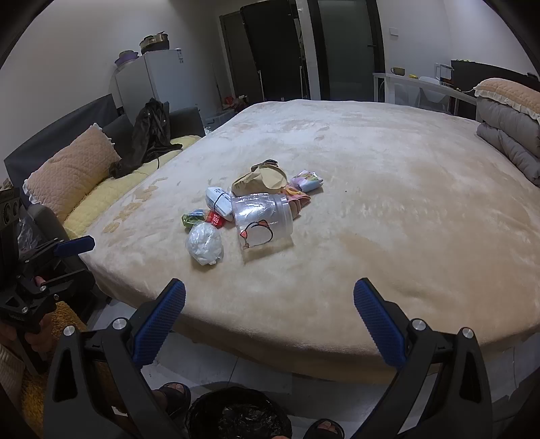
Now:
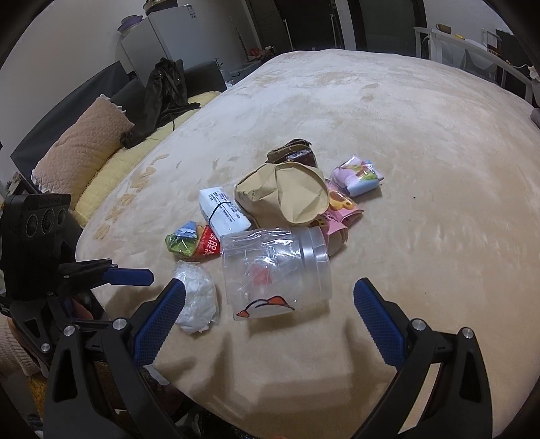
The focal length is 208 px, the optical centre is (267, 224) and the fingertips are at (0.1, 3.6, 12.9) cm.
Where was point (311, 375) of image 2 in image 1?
[288, 279]
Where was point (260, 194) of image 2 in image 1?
[251, 177]
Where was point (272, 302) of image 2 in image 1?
[260, 223]
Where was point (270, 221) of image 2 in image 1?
[256, 189]
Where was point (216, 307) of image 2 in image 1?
[221, 249]
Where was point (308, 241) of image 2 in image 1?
[278, 198]
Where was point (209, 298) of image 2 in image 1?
[217, 241]
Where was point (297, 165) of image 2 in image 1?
[270, 166]
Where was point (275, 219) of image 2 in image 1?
[260, 186]
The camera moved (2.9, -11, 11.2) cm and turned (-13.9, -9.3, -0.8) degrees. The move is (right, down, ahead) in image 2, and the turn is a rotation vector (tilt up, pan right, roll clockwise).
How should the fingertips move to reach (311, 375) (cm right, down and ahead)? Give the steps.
In image 1: (288, 279)
Lens distortion: too large to triangulate
Depth by eye ≈ 12.9 cm
Right of the camera ≈ 3.4 cm
Down from the camera ≈ 11.8 cm
Offset = (right, down, depth) - fingertips = (3.4, 11.8, 12.9) - (0.1, 3.6, 12.9) = (3.3, 8.2, 0.0) cm
Would closing now pinch that exact spot? no
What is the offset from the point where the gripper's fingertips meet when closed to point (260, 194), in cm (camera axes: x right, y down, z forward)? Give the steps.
In image 1: (251, 177)
Lens distortion: small
With the camera's turn undone = (251, 177) rotated by (13.9, 9.3, 0.8) degrees = (286, 120)
Shift in y = 120 - 194 = -74 px
Pixels from centre = 120 - 224 = -104 px
Depth = (focal length × move down - pixels from centre × move ahead) / shift = (208 × (-11) - (-104) × 11.2) / (-74) = (-2288 - (-1164.8)) / (-74) = -1123.2 / (-74) = 15.2 cm
Right of the camera = (x - centre x) × depth / focal length = (260 - 267) × 15.2 / 208 = -0.5 cm
Down from the camera = (y - centre y) × depth / focal length = (194 - 224) × 15.2 / 208 = -2.2 cm
Offset = (right, down, depth) - fingertips = (-0.5, -2.2, 15.2) - (0.1, 3.6, 12.9) = (-0.6, -5.8, 2.3) cm
Would closing now pinch that exact spot? no
